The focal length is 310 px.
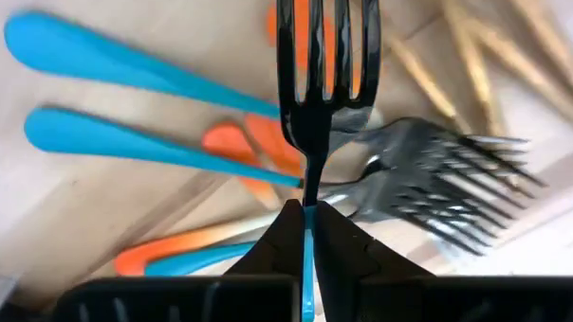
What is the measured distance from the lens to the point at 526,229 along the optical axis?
0.204 metres

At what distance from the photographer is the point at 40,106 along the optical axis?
11.7 cm

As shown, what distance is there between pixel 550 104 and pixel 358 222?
0.110m

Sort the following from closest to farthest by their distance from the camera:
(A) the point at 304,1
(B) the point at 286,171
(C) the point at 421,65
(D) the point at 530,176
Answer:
(A) the point at 304,1, (C) the point at 421,65, (B) the point at 286,171, (D) the point at 530,176

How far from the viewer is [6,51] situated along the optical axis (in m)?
0.105

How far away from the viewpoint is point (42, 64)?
0.353 feet

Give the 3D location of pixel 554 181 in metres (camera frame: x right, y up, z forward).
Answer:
(0.158, -0.012, 0.181)

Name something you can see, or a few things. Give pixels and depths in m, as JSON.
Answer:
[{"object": "black fork", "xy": [315, 77], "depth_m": 0.094}]

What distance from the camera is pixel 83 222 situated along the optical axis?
15.2 centimetres

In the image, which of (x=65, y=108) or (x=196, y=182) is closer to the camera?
(x=65, y=108)

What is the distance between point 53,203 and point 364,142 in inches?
5.89

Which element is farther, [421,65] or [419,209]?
[419,209]

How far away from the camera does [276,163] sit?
0.474 feet

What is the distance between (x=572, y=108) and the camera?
0.152 m

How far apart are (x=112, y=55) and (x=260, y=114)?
58 mm

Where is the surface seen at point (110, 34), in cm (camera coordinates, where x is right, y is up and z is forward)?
(-6.2, 4.5, 10.6)

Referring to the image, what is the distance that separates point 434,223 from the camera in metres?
0.178

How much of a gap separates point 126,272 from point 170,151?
0.088 metres
